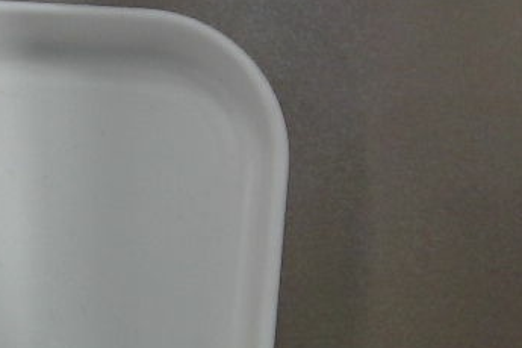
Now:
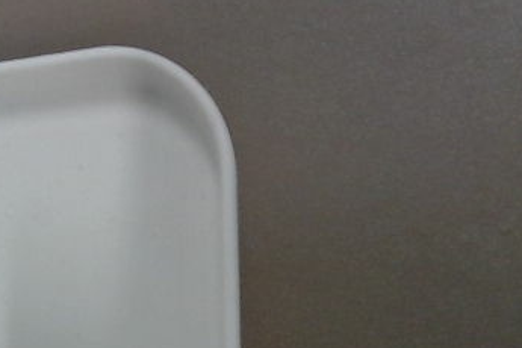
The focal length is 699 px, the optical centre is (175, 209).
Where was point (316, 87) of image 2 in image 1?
out of view
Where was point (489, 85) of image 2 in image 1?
out of view
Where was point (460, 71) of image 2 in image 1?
out of view
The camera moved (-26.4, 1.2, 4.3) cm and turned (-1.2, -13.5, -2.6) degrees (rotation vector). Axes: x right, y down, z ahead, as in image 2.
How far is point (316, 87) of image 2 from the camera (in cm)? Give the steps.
In image 1: out of view, so can't triangulate
Depth by eye ≈ 21.4 cm
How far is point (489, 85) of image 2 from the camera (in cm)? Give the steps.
In image 1: out of view, so can't triangulate
Depth by eye ≈ 19.7 cm
